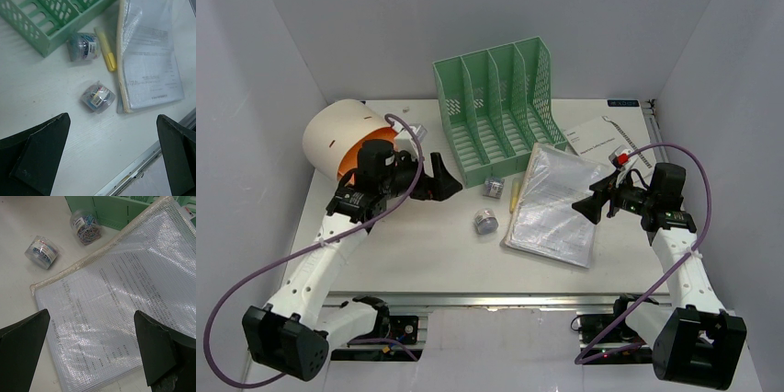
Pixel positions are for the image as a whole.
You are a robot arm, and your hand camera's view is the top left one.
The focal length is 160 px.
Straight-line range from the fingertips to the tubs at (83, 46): 23 centimeters.
